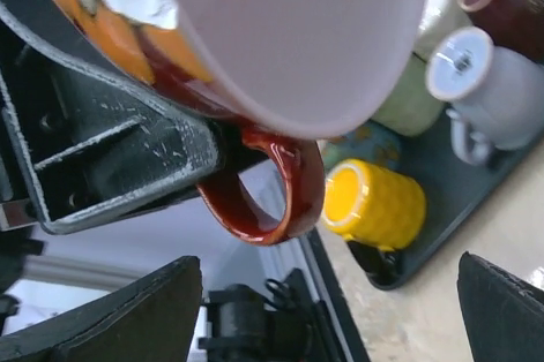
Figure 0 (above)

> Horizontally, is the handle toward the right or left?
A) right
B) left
A) right
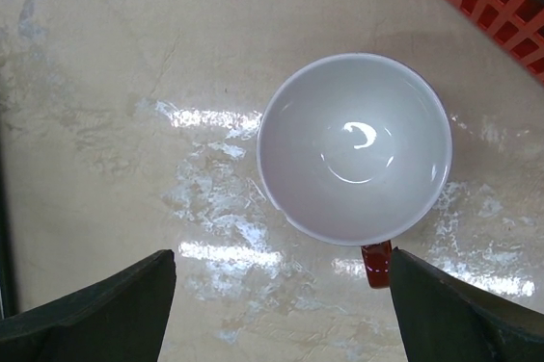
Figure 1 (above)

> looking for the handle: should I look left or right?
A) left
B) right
B) right
